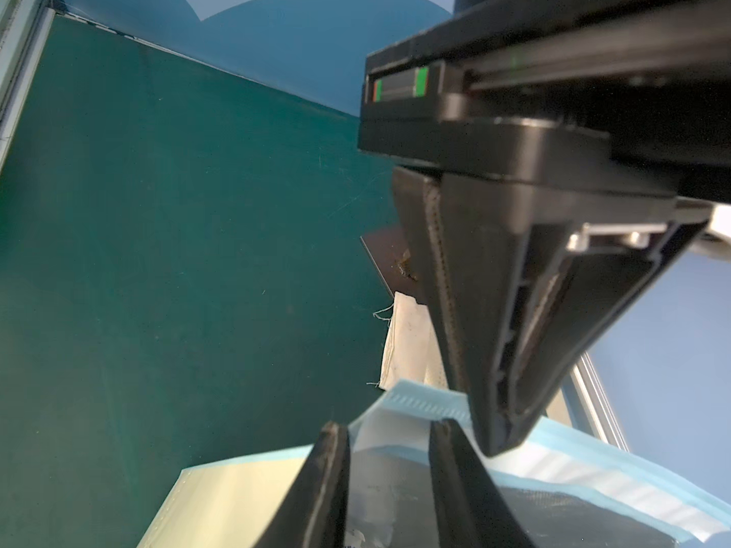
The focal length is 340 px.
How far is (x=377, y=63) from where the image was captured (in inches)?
4.17

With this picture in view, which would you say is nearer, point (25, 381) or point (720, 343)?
point (25, 381)

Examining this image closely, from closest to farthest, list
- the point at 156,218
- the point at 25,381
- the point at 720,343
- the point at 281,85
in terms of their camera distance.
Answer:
the point at 25,381
the point at 156,218
the point at 720,343
the point at 281,85

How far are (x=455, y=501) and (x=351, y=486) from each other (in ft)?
0.586

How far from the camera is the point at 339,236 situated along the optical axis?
0.499 m

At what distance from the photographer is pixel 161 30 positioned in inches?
19.86

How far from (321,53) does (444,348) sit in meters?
0.592

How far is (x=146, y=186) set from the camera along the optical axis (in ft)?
1.274

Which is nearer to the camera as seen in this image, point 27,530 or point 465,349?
point 465,349

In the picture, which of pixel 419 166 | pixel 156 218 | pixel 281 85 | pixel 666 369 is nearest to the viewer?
pixel 419 166

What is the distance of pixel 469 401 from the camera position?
0.330 ft

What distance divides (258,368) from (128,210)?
20.6 centimetres

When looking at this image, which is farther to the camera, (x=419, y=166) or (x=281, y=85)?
(x=281, y=85)

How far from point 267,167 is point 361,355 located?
0.274 meters

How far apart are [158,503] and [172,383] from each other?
0.277 ft

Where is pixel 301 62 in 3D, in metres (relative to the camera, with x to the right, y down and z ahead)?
(-0.107, -0.334, 0.566)

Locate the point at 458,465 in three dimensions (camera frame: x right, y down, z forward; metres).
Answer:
(0.020, 0.038, 0.076)

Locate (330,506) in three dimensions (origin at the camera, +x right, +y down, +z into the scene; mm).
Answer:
(-7, 44, 74)

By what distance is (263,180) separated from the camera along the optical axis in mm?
471

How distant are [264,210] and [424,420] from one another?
402 millimetres

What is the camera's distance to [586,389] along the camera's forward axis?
0.545 metres

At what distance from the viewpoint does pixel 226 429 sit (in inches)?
13.16

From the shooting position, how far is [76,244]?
0.334 meters
